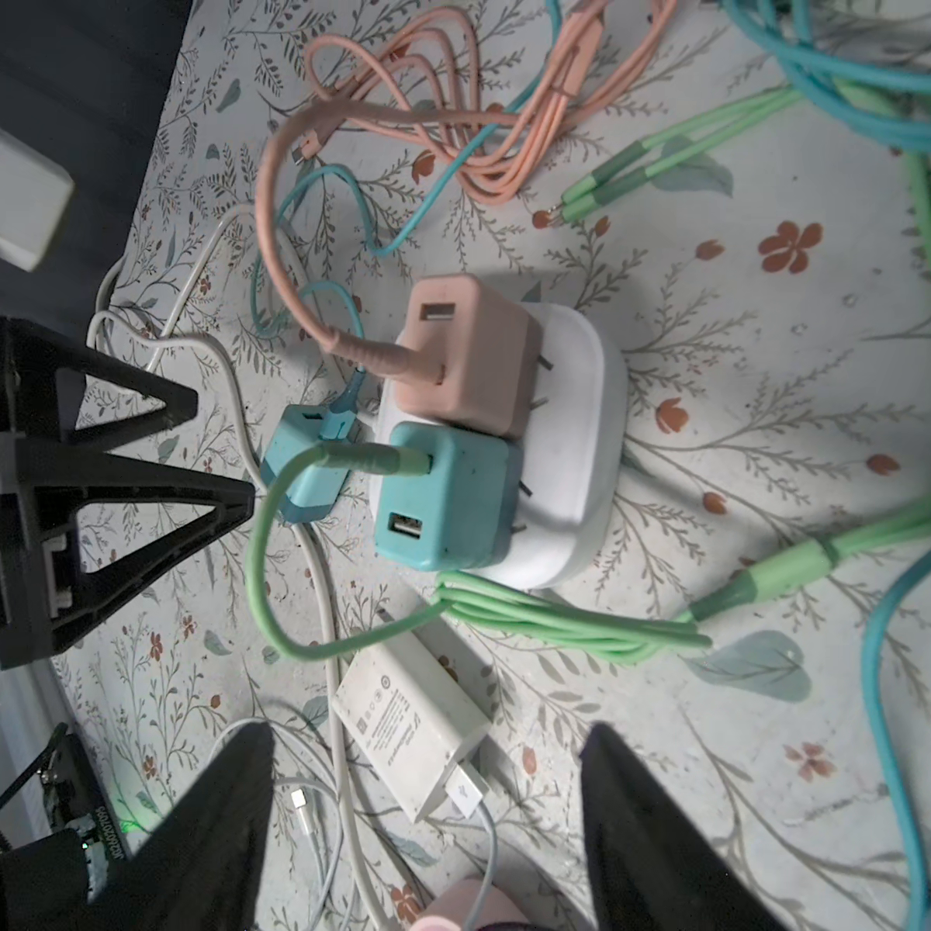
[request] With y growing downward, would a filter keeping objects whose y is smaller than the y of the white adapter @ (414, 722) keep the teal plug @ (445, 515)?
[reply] yes
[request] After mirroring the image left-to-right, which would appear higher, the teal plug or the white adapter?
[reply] the teal plug
